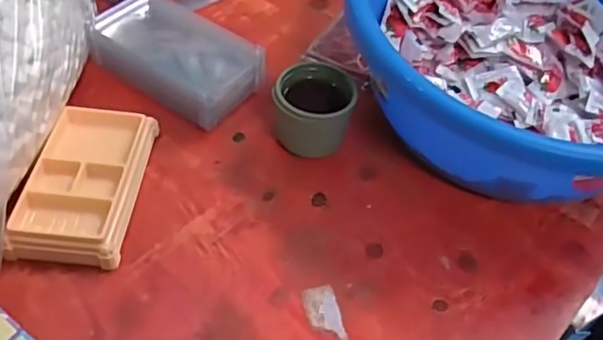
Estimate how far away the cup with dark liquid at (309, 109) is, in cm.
49.1
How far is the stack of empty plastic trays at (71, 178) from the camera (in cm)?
45.4
